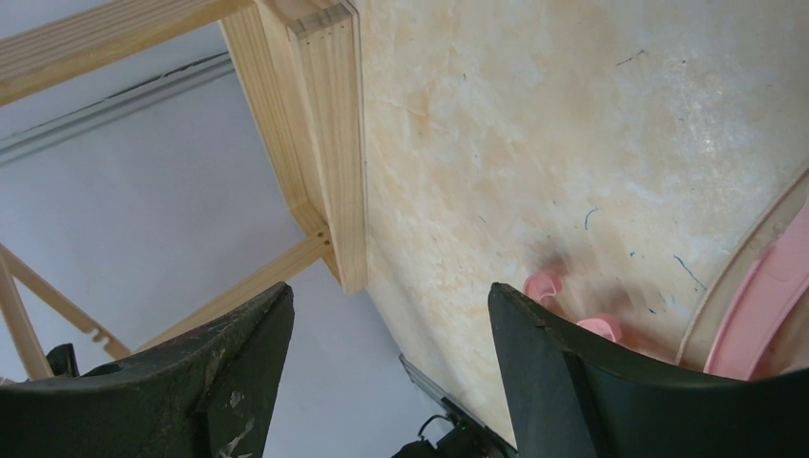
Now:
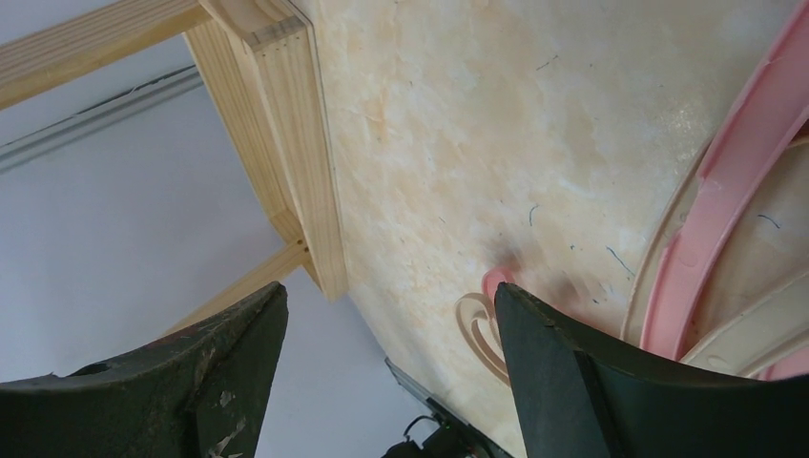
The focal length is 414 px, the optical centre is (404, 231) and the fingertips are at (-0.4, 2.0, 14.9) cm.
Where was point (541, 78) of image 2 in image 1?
[620, 75]
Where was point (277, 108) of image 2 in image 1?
[316, 98]
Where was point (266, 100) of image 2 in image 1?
[306, 89]
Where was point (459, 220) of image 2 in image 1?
[502, 220]
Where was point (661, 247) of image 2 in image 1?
[745, 259]
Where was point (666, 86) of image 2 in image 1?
[777, 85]
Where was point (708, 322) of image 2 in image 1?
[787, 342]
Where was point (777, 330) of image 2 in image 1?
out of view
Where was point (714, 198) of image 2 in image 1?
out of view
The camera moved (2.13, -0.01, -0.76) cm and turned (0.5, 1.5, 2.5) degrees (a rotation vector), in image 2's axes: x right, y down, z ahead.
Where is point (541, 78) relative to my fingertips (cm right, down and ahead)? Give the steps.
Match in image 1: (620, 75)
Lens distortion: small
Corrected for the turn = (620, 75) rotated by (-0.5, -1.5, -2.5) degrees = (599, 72)
Shift in x = 599 - 541 = 58 px
Pixels from centre = 599 - 404 = 195 px
Depth = (focal length * move right - pixels from centre * move ahead) / shift = (414 * 2.13 - 195 * (-0.76)) / 58 = (881.82 - (-148.2)) / 58 = 1030.02 / 58 = 17.8 cm
Right of the camera = (x - centre x) * depth / focal length = (541 - 404) * 17.8 / 414 = 5.9 cm
Down from the camera = (y - centre y) * depth / focal length = (78 - 231) * 17.8 / 414 = -6.6 cm
From the fingertips = (right, down, depth) - fingertips = (5.9, -6.6, 17.8) - (-0.4, 2.0, 14.9) = (6.3, -8.6, 2.9) cm
If I closed now, would that point be between the fingertips? no
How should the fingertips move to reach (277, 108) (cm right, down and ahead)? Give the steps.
Match in image 1: (316, 98)
Lens distortion: small
Corrected for the turn = (316, 98) rotated by (-0.5, -1.5, -2.5) degrees = (299, 105)
Shift in x = 299 - 277 = 22 px
Pixels from centre = 299 - 404 = -105 px
Depth = (focal length * move right - pixels from centre * move ahead) / shift = (414 * 2.13 - (-105) * (-0.76)) / 22 = (881.82 - 79.8) / 22 = 802.02 / 22 = 36.5 cm
Right of the camera ~ -11.3 cm
Down from the camera ~ -11.0 cm
From the fingertips = (right, down, depth) - fingertips = (-11.3, -11.0, 36.5) - (-0.4, 2.0, 14.9) = (-10.9, -13.0, 21.6) cm
If I closed now, would that point be between the fingertips? no
